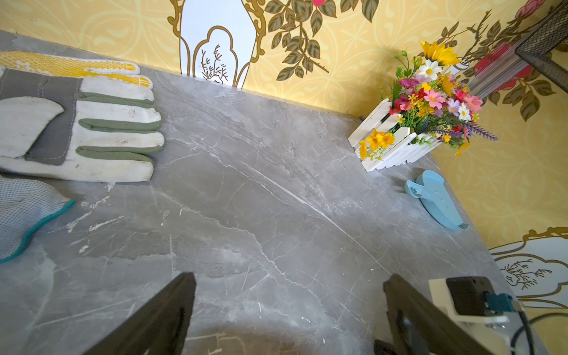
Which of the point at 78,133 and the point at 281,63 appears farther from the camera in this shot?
the point at 281,63

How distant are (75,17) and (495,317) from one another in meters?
0.62

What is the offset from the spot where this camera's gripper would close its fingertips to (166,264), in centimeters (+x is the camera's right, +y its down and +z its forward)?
(-13.2, 4.5, 12.4)

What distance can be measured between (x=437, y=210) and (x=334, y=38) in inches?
15.99

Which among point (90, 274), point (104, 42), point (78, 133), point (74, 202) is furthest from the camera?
point (104, 42)

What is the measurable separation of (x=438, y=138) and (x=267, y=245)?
430 millimetres

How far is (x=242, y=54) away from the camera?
38.7 centimetres

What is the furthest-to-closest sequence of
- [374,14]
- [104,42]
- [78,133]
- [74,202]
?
[374,14]
[104,42]
[78,133]
[74,202]

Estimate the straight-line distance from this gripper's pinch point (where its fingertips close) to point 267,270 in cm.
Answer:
17.9

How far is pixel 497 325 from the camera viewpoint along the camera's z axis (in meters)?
0.18

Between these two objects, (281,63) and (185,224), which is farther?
(281,63)

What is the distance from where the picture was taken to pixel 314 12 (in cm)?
35.3

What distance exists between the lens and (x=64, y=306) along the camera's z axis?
176 millimetres

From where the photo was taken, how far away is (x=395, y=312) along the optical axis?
0.09 metres

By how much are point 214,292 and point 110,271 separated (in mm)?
105

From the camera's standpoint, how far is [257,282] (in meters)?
0.25

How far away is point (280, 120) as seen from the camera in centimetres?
41.6

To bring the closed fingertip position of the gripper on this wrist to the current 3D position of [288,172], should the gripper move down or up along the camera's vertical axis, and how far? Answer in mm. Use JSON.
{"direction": "up", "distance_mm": 50}

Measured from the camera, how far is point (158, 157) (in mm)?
277

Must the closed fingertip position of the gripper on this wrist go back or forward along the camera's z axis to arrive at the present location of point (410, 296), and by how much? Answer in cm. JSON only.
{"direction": "back", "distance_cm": 2.0}

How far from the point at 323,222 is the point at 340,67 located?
327mm

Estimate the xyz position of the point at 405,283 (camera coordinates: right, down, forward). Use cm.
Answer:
(5.0, 4.3, 8.2)

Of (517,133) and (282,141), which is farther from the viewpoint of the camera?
(517,133)

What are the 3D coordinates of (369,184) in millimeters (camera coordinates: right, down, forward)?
(179, 26, 424)

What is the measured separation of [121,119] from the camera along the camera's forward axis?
265mm

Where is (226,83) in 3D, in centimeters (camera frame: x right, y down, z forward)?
(-12.8, -17.9, 43.1)

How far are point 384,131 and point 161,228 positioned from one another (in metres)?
0.40
